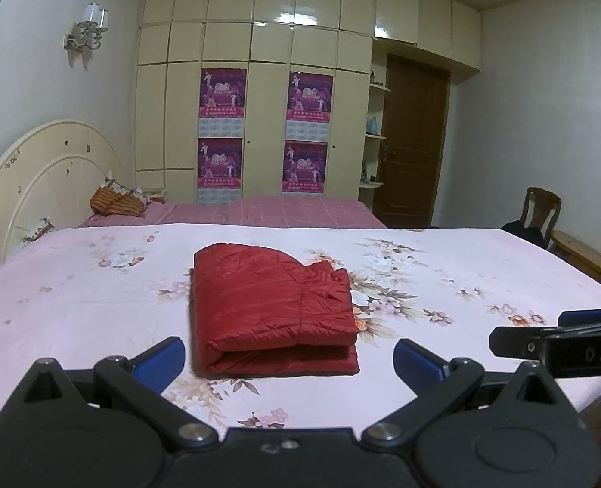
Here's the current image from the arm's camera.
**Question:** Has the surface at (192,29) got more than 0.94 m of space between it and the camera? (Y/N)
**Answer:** Y.

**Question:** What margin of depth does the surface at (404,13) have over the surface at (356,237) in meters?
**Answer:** 1.37

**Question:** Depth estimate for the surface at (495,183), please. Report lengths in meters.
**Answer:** 2.74

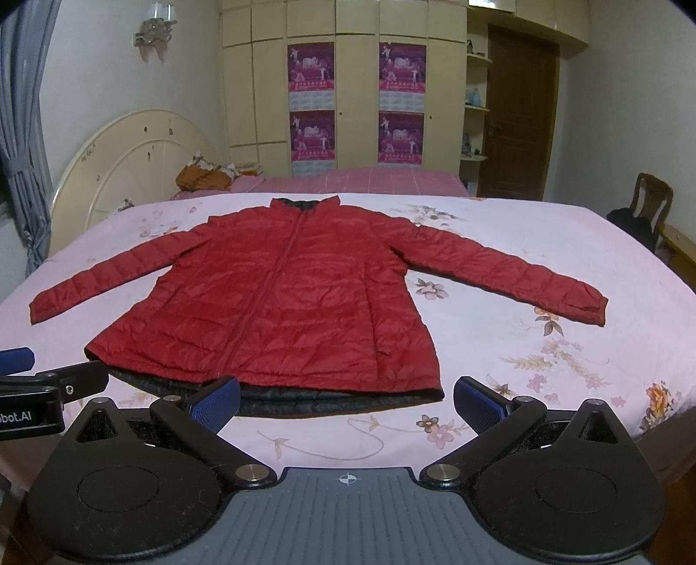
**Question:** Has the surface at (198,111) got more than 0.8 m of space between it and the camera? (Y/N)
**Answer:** Y.

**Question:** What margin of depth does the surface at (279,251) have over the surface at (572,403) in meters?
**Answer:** 0.33

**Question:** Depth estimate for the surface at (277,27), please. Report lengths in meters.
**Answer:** 1.94

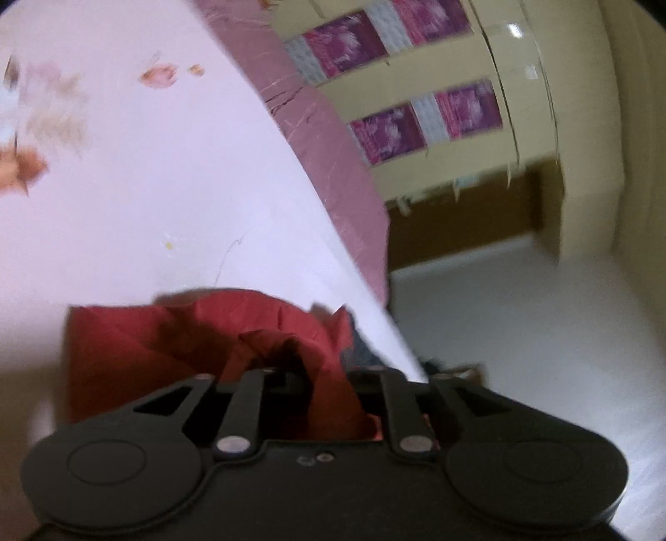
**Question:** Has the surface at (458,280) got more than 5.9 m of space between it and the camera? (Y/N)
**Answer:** N.

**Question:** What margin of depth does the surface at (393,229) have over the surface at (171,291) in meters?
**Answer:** 3.09

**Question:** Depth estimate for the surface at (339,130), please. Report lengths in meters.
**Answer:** 1.56

